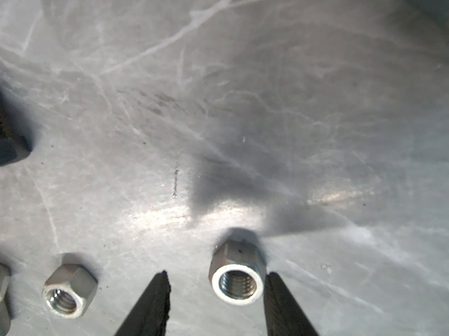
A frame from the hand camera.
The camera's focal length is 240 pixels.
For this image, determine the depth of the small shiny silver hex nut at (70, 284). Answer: 12.7 cm, roughly.
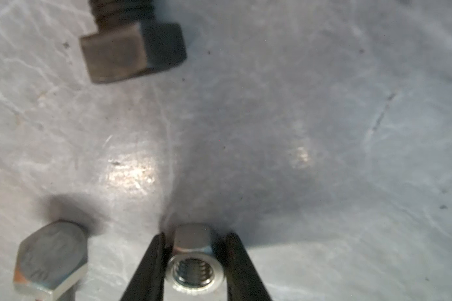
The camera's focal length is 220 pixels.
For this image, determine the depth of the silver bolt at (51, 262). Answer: 8.3 cm, roughly.
